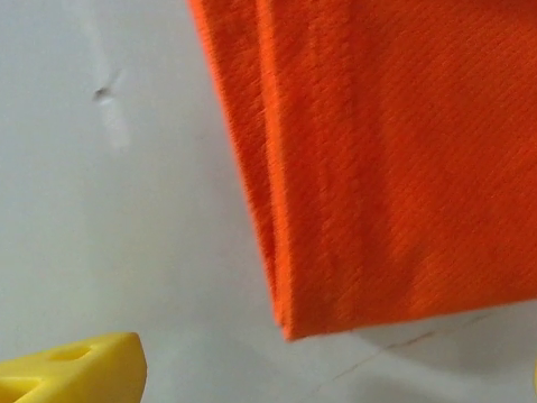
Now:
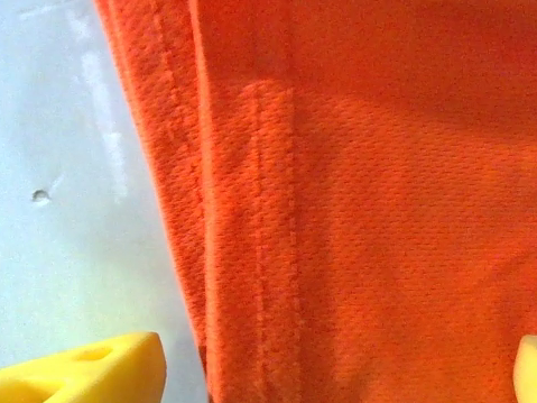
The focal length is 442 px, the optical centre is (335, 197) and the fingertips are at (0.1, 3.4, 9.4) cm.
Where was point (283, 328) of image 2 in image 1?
[343, 207]
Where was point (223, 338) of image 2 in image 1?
[290, 216]
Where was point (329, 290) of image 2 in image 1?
[383, 172]
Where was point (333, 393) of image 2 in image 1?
[390, 266]
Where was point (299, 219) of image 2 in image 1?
[355, 106]
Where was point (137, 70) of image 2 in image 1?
out of view
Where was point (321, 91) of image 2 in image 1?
out of view
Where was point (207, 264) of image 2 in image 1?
[269, 151]
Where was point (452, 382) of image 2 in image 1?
[496, 260]
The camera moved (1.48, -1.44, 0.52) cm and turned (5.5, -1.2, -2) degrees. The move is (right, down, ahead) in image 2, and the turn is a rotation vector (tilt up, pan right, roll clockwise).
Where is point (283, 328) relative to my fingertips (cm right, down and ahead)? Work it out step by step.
In image 1: (343, 207)
Lens distortion: small
With the camera's turn undone = (343, 207) rotated by (-5.5, 1.2, 2) degrees = (351, 250)
Shift in y = 250 − 328 = -78 px
Pixels from centre = 250 − 197 = 53 px
Depth = (focal length × move down − pixels from centre × move ahead) ÷ shift = (442 × (-1.44) − 53 × 0.52) ÷ (-78) = (-636.48 − 27.56) ÷ (-78) = -664.04 ÷ (-78) = 8.5 cm
Right of the camera = (x − centre x) × depth ÷ focal length = (283 − 335) × 8.5 ÷ 442 = -1.0 cm
Down from the camera = (y − centre y) × depth ÷ focal length = (328 − 197) × 8.5 ÷ 442 = 2.5 cm
From the fingertips = (right, down, depth) − fingertips = (-1.0, 2.5, 8.5) − (0.1, 3.4, 9.4) = (-1.1, -0.9, -0.9) cm
Between the fingers? maybe
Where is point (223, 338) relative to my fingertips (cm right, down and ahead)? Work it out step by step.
In image 1: (290, 216)
Lens distortion: small
With the camera's turn undone = (290, 216) rotated by (-5.5, 1.2, 2) degrees = (298, 257)
Shift in y = 257 − 338 = -81 px
Pixels from centre = 257 − 197 = 60 px
Depth = (focal length × move down − pixels from centre × move ahead) ÷ shift = (442 × (-1.44) − 60 × 0.52) ÷ (-81) = (-636.48 − 31.2) ÷ (-81) = -667.68 ÷ (-81) = 8.2 cm
Right of the camera = (x − centre x) × depth ÷ focal length = (223 − 335) × 8.2 ÷ 442 = -2.1 cm
Down from the camera = (y − centre y) × depth ÷ focal length = (338 − 197) × 8.2 ÷ 442 = 2.6 cm
From the fingertips = (right, down, depth) − fingertips = (-2.1, 2.6, 8.2) − (0.1, 3.4, 9.4) = (-2.2, -0.8, -1.2) cm
Between the fingers? maybe
